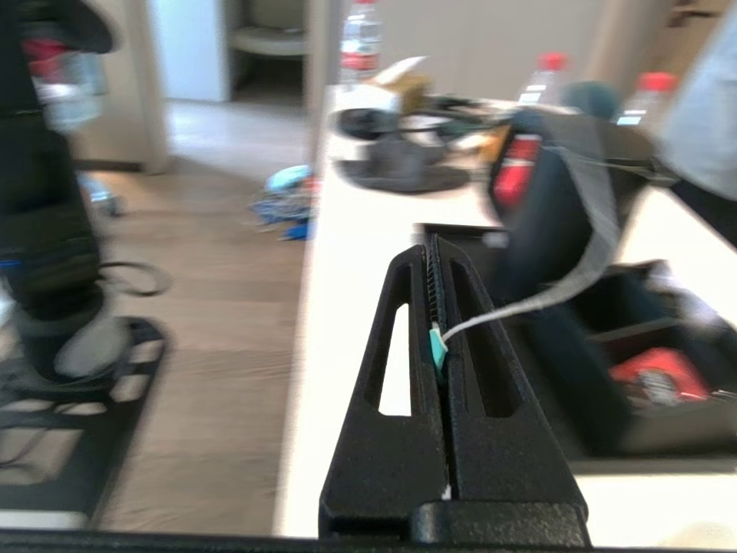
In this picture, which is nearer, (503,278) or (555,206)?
(555,206)

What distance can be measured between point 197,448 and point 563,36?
2.02m

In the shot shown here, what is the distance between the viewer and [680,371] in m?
0.40

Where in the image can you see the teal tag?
(437, 352)

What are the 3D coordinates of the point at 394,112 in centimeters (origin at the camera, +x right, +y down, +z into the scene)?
(5.3, -33.0, 99.7)

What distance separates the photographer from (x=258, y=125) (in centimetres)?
337.3

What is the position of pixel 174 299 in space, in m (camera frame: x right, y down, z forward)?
(-0.710, 0.086, 1.859)

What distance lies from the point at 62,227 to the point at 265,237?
6.046ft

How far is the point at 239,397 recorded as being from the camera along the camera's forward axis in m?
1.50

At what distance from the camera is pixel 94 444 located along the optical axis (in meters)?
0.44

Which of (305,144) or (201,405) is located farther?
(305,144)

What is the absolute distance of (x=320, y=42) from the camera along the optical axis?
7.316 ft

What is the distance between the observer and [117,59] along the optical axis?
2.30 metres

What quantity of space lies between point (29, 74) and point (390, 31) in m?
1.86

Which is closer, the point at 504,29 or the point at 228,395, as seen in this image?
the point at 228,395

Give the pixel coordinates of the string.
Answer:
[556,288]

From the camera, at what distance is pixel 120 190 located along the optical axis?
256.0 centimetres

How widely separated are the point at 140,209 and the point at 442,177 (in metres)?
2.04

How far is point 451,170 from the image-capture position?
2.564 ft
